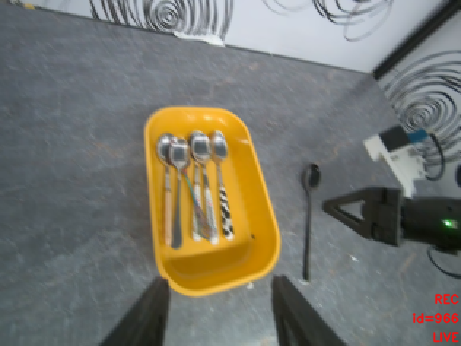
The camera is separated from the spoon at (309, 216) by 14.8 inches.
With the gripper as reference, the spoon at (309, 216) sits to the right.
